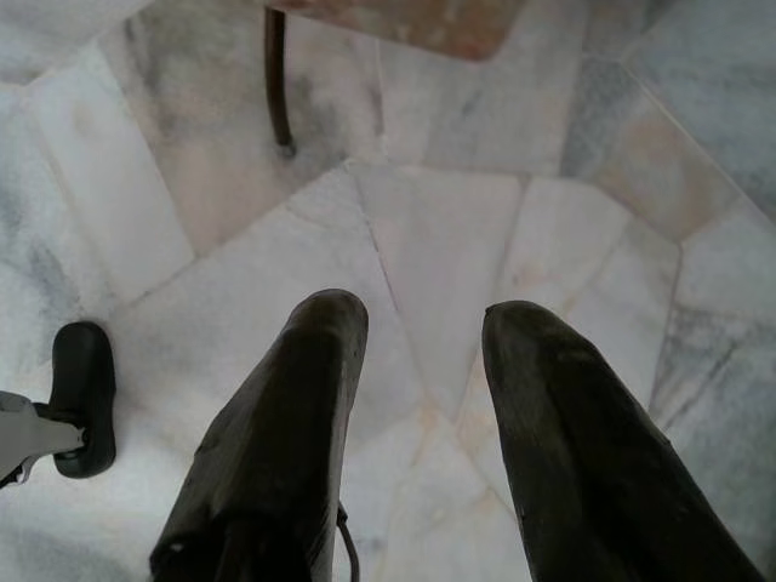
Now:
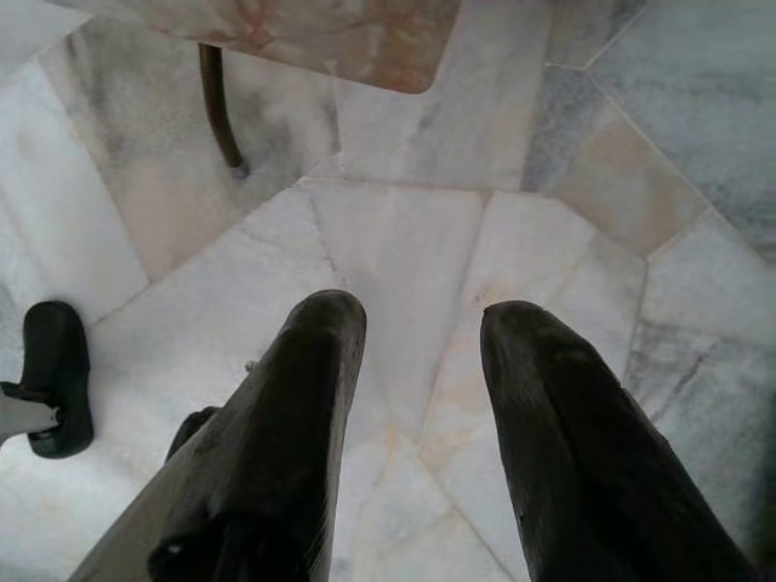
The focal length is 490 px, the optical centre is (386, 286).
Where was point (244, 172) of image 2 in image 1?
[292, 152]
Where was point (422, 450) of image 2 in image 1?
[459, 430]
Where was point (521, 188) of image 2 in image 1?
[560, 173]
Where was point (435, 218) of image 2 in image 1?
[476, 201]
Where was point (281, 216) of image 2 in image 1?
[326, 196]
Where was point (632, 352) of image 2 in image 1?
[666, 337]
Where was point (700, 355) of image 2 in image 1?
[734, 342]
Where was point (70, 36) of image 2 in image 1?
[129, 20]
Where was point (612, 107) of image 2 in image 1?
[648, 97]
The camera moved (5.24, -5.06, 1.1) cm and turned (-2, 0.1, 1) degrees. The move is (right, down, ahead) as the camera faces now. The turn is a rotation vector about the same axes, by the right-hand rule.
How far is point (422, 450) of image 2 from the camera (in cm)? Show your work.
In image 1: (459, 430)
Lens distortion: small
Without the rotation = (459, 430) rotated by (2, -0.1, -1) degrees = (460, 410)
Shift in y = 410 − 450 = -40 px
Pixels from centre = 410 − 286 = 124 px
Depth = (focal length × move down − pixels from centre × move ahead) / shift = (490 × (-5.06) − 124 × 1.1) / (-40) = (-2479.4 − 136.4) / (-40) = -2615.8 / (-40) = 65.4 cm
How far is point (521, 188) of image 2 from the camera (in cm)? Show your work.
In image 1: (560, 173)
Lens distortion: small
Without the rotation = (560, 173) rotated by (2, -0.1, -1) degrees = (558, 152)
Shift in x = 558 − 521 = 37 px
Pixels from centre = 558 − 386 = 172 px
Depth = (focal length × move right − pixels from centre × move ahead) / shift = (490 × 5.24 − 172 × 1.1) / 37 = (2567.6 − 189.2) / 37 = 2378.4 / 37 = 64.3 cm
